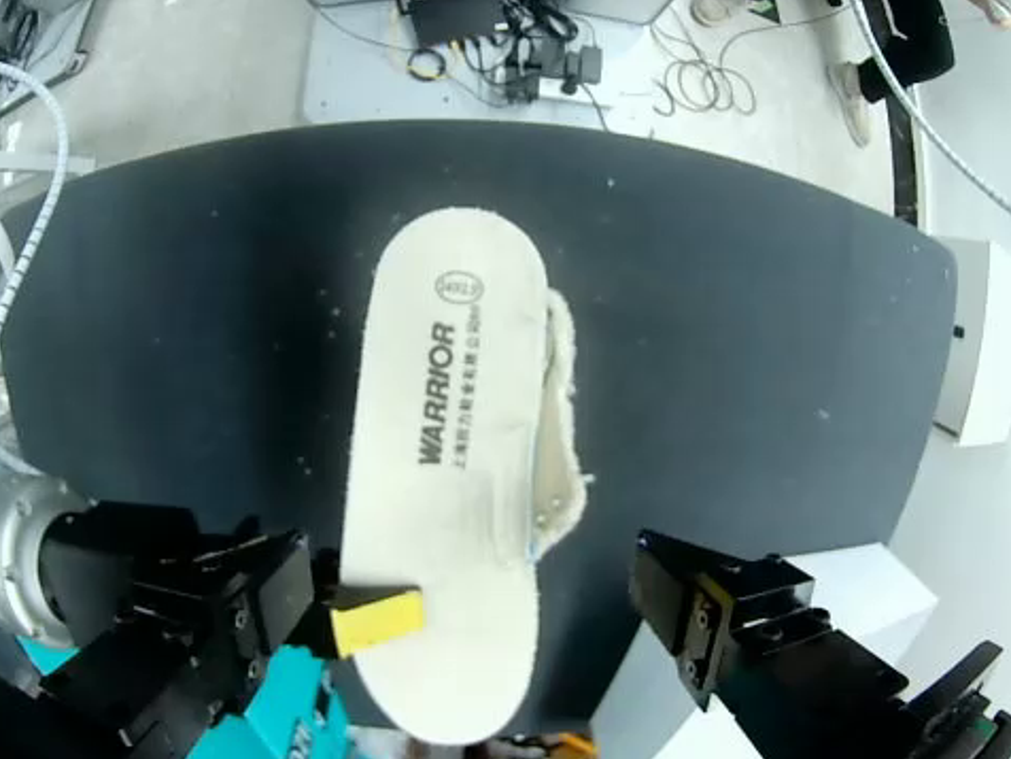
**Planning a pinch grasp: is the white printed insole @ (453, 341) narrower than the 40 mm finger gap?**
No

